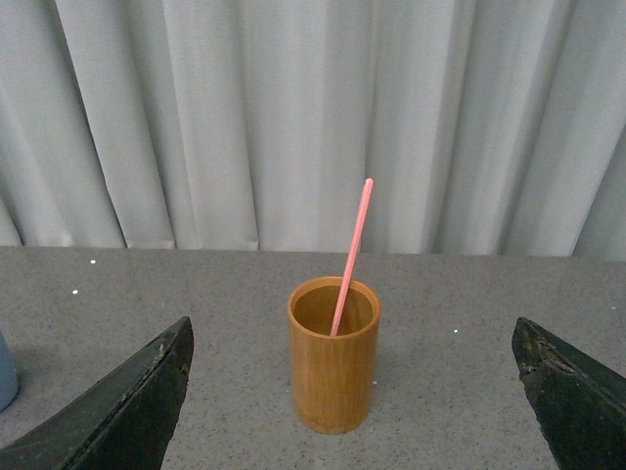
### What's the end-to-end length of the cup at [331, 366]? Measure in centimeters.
14.7 cm.

